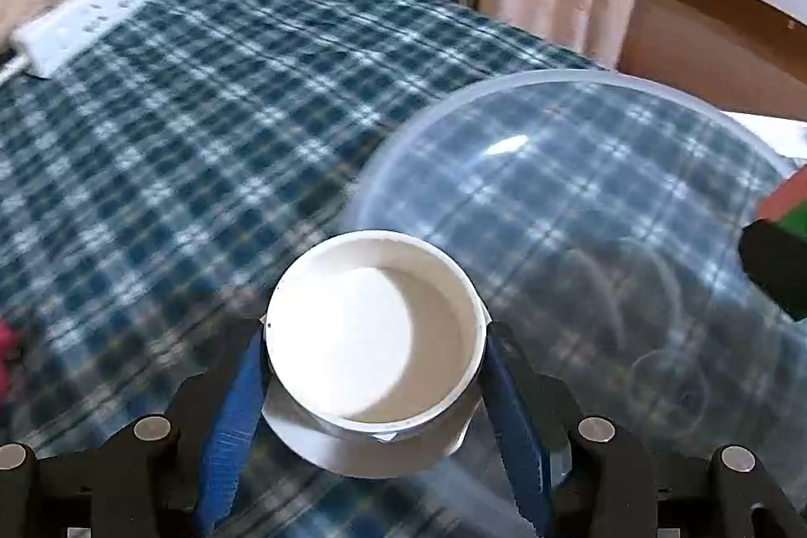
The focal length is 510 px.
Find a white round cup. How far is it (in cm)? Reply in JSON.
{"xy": [376, 325], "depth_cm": 11.4}
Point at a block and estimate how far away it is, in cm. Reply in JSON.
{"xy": [804, 178], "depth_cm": 12.5}
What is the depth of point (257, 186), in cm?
24.2
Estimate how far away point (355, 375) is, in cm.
10.7
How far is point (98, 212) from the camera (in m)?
0.237
